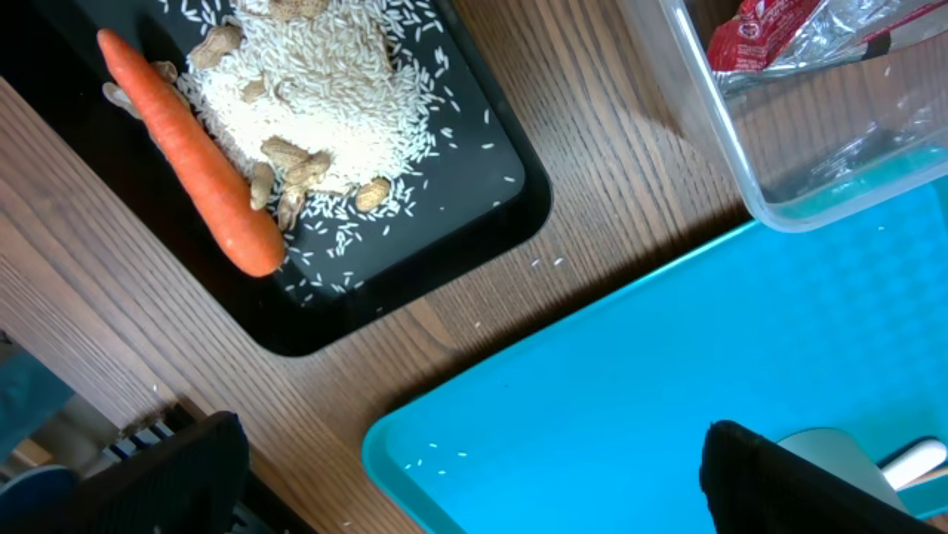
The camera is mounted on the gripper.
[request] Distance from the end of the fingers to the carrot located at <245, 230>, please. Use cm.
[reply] around 20.9 cm
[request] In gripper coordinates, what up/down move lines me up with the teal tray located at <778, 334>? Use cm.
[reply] 10.4 cm down
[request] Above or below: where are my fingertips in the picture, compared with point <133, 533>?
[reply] above
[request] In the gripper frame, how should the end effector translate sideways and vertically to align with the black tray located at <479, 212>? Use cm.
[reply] 0.2 cm right, then 2.2 cm down
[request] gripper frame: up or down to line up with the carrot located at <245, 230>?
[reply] down
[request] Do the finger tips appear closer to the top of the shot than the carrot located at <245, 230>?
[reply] no
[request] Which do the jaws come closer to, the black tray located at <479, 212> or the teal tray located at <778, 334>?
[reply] the black tray
